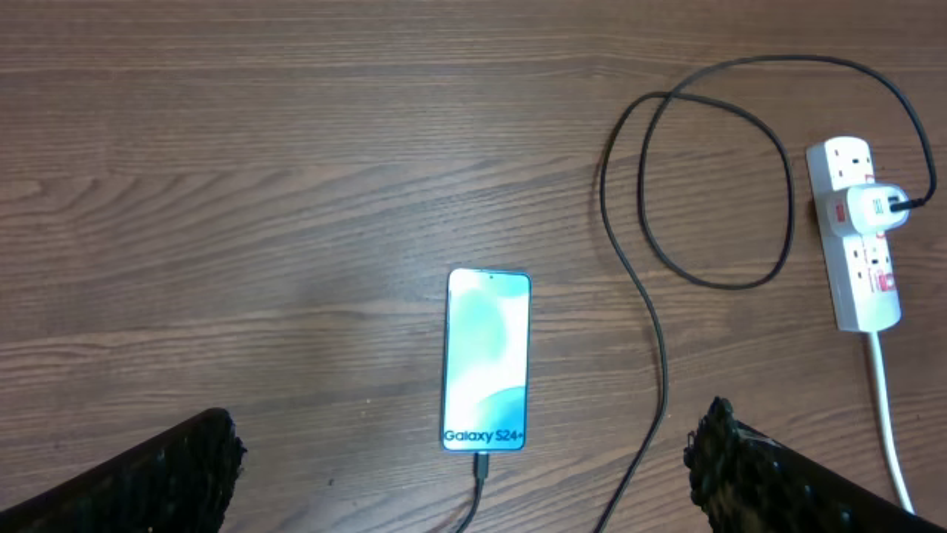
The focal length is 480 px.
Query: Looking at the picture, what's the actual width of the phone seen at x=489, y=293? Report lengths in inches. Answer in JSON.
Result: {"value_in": 2.9}
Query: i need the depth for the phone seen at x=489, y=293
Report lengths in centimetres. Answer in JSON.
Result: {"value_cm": 43.2}
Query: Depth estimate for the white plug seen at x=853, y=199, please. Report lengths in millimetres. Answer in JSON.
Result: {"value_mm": 474}
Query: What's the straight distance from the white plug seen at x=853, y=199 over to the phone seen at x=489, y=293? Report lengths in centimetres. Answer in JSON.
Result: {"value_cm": 37.7}
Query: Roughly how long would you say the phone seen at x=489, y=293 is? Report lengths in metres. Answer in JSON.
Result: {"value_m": 0.157}
